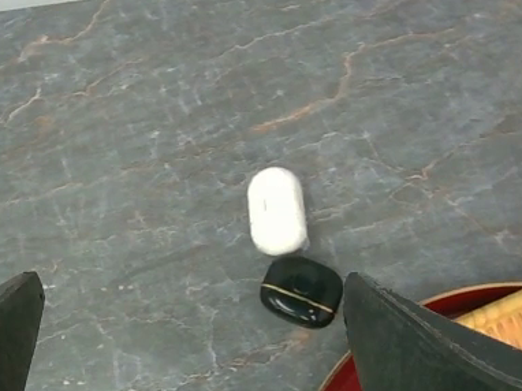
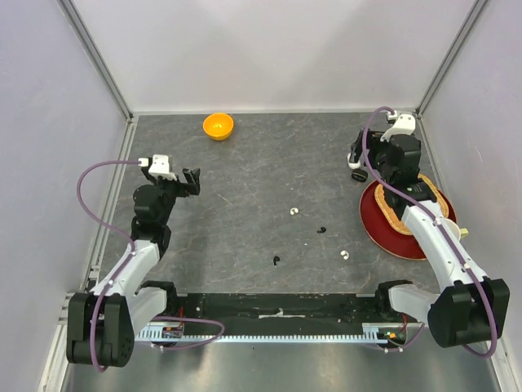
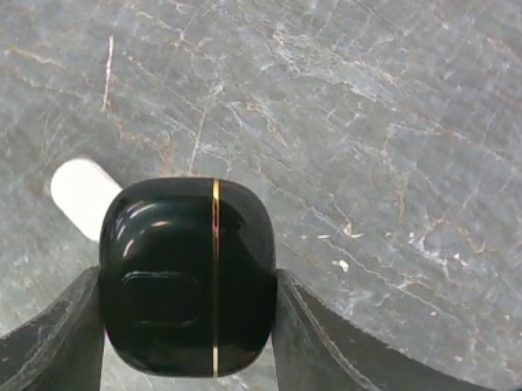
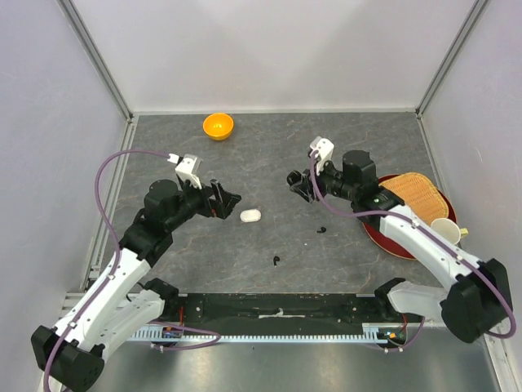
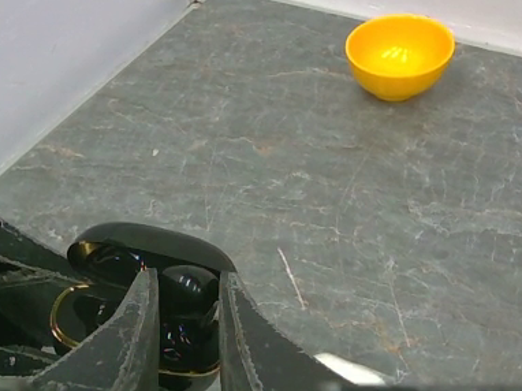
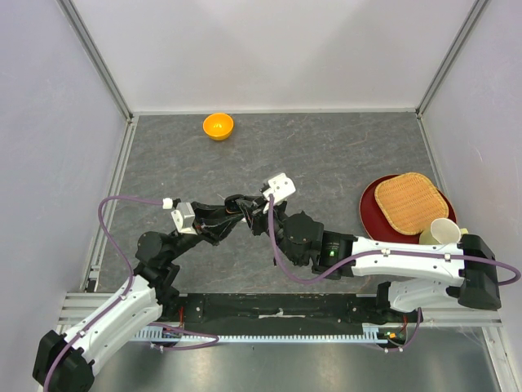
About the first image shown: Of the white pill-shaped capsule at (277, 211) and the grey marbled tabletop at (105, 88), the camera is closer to the white pill-shaped capsule.
